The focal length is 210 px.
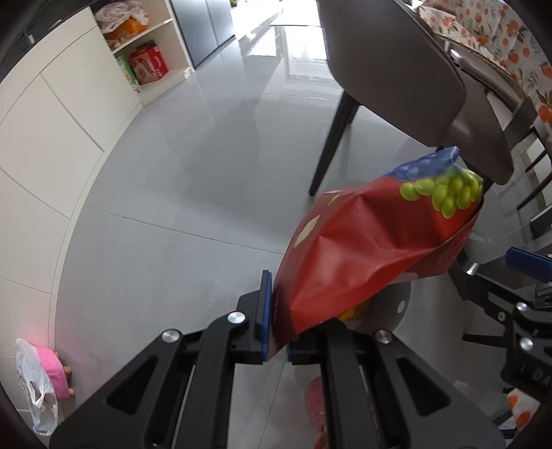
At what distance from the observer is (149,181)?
78.8 cm

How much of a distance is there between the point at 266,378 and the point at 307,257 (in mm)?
595

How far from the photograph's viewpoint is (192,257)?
0.644 m

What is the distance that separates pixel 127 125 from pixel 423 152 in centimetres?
167.6

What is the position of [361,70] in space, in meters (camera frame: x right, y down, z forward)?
(0.130, -0.238, 0.246)

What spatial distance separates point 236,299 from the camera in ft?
1.922

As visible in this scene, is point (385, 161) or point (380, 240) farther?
point (385, 161)

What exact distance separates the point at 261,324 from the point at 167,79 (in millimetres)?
1648

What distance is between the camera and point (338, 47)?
242 millimetres

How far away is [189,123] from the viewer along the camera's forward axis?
0.913 meters

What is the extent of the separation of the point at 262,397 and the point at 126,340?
51.4 cm

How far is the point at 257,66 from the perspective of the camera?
1.121 meters

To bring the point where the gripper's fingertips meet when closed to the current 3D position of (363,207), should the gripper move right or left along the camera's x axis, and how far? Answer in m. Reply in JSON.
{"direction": "right", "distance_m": 0.035}

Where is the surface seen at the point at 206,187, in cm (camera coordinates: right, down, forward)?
(-26.2, -13.5, 74.4)

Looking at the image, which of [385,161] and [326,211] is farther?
[385,161]

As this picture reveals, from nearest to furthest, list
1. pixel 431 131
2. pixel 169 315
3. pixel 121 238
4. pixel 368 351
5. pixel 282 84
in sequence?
pixel 368 351 < pixel 431 131 < pixel 169 315 < pixel 121 238 < pixel 282 84

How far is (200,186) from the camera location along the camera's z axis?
74.9 cm

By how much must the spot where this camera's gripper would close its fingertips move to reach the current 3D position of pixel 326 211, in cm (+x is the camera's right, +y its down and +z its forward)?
(2.3, -4.1, -3.3)

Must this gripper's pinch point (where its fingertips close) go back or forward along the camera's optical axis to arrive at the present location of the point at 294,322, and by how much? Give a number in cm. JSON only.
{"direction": "back", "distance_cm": 6.4}

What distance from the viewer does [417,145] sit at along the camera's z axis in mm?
778

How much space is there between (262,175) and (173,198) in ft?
1.155

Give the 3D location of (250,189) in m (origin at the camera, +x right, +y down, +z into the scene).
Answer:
(-0.093, -0.120, 0.725)

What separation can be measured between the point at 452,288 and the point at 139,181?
4.373ft

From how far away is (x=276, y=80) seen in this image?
3.342 ft

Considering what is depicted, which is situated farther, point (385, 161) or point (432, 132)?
point (385, 161)

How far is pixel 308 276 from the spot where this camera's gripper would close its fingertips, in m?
0.060

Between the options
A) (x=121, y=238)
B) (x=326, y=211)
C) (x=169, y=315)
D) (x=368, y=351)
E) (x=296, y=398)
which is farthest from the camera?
(x=121, y=238)
